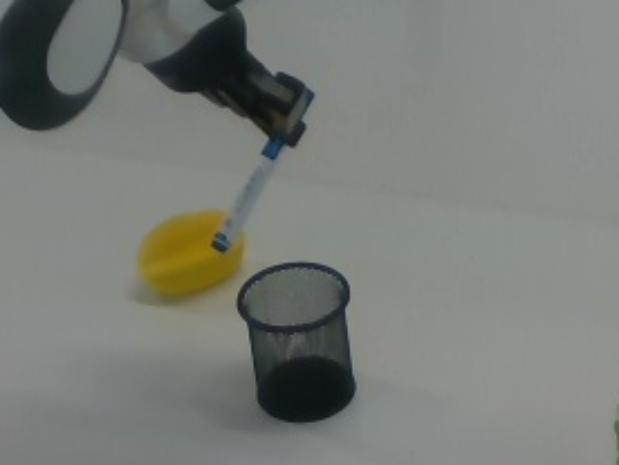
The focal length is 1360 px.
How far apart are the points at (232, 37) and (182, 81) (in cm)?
4.5
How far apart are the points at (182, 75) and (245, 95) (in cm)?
6.3
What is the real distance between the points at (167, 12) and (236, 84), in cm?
10.4
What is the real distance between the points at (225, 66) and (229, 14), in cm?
3.5
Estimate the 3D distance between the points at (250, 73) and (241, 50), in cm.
2.1
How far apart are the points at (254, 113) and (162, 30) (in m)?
0.140
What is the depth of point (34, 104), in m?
0.783
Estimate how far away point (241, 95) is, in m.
0.971
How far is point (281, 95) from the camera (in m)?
0.943
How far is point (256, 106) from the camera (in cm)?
98.7
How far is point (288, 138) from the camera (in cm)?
103.6
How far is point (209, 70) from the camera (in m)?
0.920
